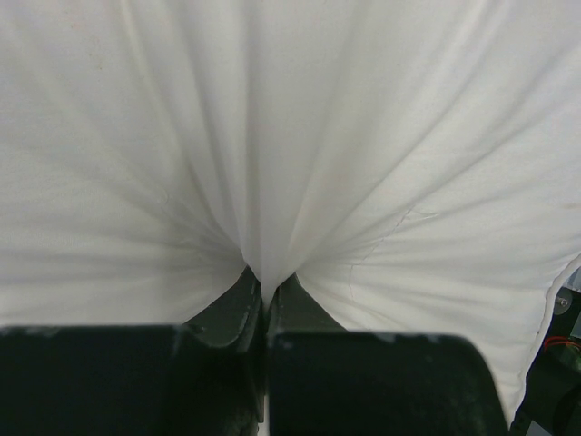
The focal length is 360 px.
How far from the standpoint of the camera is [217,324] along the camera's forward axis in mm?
78

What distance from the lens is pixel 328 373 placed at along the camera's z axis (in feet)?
0.102

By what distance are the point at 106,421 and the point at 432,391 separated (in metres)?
0.027

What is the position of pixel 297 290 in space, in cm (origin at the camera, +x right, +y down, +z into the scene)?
(0.2, 2.0, 10.3)

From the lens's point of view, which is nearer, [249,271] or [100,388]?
[100,388]

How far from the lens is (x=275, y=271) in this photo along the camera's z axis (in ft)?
0.401

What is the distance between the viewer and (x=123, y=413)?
1.15 inches

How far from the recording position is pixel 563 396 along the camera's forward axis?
0.308 metres

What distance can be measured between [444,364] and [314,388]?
0.039 ft

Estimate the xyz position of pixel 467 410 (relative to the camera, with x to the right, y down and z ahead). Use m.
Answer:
(0.015, 0.016, 0.029)

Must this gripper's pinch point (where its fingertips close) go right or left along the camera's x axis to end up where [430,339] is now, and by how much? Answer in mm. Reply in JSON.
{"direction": "right", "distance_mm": 18}

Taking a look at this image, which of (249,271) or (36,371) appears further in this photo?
(249,271)

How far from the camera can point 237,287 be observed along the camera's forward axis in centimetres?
10.6

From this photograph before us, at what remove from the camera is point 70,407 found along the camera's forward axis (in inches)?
1.16

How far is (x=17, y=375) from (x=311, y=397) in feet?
0.085

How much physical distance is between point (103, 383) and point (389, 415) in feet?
0.080

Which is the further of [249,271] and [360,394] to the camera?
[249,271]

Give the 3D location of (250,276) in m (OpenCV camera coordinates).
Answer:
(-0.012, 0.018, 0.115)

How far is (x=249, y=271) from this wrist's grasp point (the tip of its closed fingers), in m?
0.028

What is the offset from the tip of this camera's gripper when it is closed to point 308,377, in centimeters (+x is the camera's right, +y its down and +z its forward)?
(0.7, -0.4, -11.8)

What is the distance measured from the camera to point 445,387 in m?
0.030

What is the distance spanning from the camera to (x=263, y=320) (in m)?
0.086

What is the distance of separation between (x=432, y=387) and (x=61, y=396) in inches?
1.25
